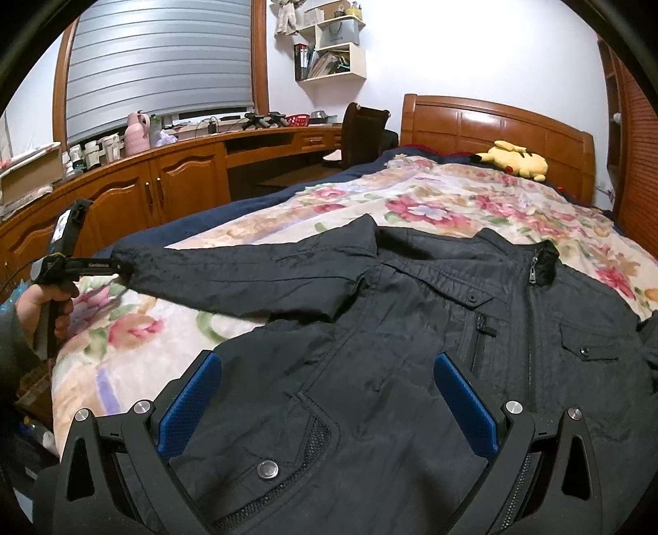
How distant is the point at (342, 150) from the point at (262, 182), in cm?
48.1 centimeters

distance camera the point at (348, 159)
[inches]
48.2 inches

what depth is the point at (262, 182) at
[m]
1.382 meters

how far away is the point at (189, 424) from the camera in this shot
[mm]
72 millimeters

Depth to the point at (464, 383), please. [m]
0.082 meters

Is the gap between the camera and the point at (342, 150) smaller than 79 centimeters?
no

